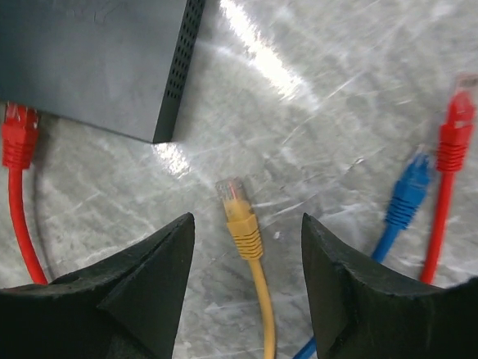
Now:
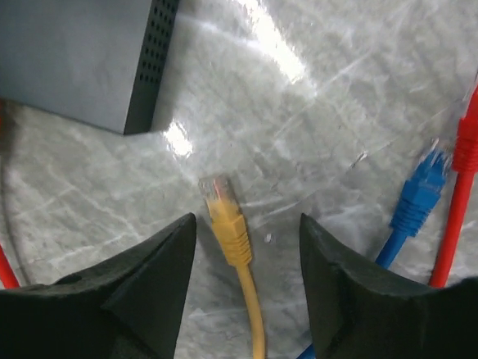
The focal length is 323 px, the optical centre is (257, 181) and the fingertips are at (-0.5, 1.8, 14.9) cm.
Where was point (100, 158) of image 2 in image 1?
[125, 166]
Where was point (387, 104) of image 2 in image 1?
[378, 115]
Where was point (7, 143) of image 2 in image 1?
[41, 153]
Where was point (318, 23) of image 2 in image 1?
[318, 47]
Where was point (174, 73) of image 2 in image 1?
[193, 90]
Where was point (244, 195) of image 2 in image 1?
[255, 197]
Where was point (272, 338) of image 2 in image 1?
[282, 328]
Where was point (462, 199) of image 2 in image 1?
[446, 196]
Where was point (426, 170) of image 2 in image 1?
[414, 171]
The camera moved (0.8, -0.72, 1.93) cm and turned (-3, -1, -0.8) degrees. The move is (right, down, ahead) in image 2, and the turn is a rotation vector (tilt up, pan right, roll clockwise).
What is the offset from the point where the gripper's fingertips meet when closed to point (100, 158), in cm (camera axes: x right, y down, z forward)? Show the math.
Match in image 1: (125, 166)
Lens distortion: small
With the camera's turn undone = (125, 166) rotated by (3, 1, 0.8) degrees = (131, 147)
Disparity in x = 131 - 100 = 31 px
Pixels from centre = 131 - 257 = -126 px
Depth = (focal length × move right - pixels from centre × move ahead) / disparity = (323 × 0.8 - (-126) × 1.93) / 31 = (258.4 - (-243.18)) / 31 = 501.58 / 31 = 16.2 cm
Right of the camera = (x - centre x) × depth / focal length = (100 - 257) × 16.2 / 323 = -7.9 cm
Down from the camera = (y - centre y) × depth / focal length = (158 - 181) × 16.2 / 323 = -1.2 cm
Offset = (right, down, depth) - fingertips = (-7.9, -1.2, 16.2) - (-0.5, 1.8, 14.9) = (-7.4, -3.0, 1.3) cm
Would the fingertips close on that exact spot? no
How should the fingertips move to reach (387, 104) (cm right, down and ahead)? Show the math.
Match in image 1: (378, 115)
Lens distortion: small
With the camera's turn undone = (378, 115) rotated by (3, 1, 0.8) degrees = (387, 98)
Disparity in y = 98 - 104 = -6 px, too small to triangulate
Estimated depth ≈ 13.8 cm
Right of the camera = (x - centre x) × depth / focal length = (387 - 257) × 13.8 / 323 = 5.6 cm
Down from the camera = (y - centre y) × depth / focal length = (104 - 181) × 13.8 / 323 = -3.3 cm
Offset = (right, down, depth) - fingertips = (5.6, -3.3, 13.8) - (-0.5, 1.8, 14.9) = (6.1, -5.1, -1.1) cm
Would the fingertips close on that exact spot? no
